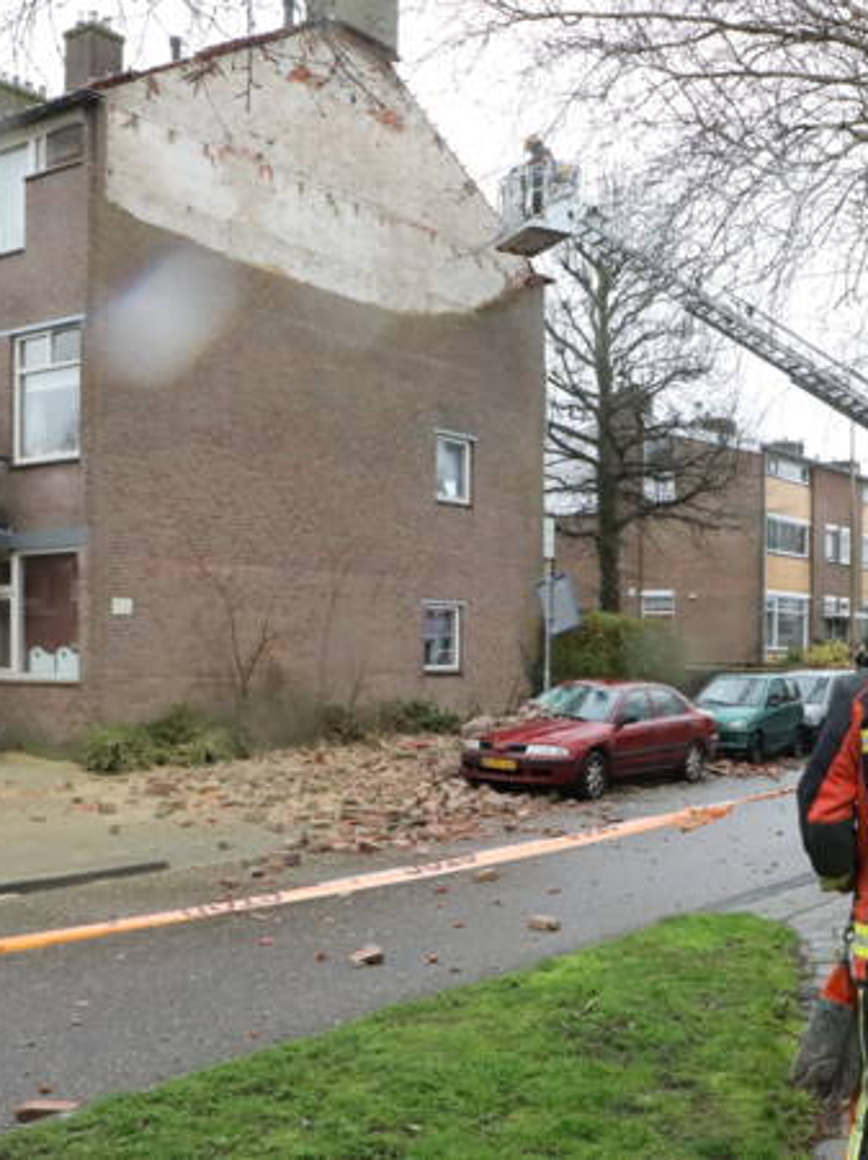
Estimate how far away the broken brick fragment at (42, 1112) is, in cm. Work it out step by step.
Endpoints: (13, 1116), (79, 1103)
Physical span ≈ 23.4 cm
Apparent span = √((79 - 13)² + (1116 - 1103)²) = 67 px
Focal length ≈ 1300 px
Depth = focal length × physical span / apparent span = 1300 × 23.4 / 67 = 454.0 cm
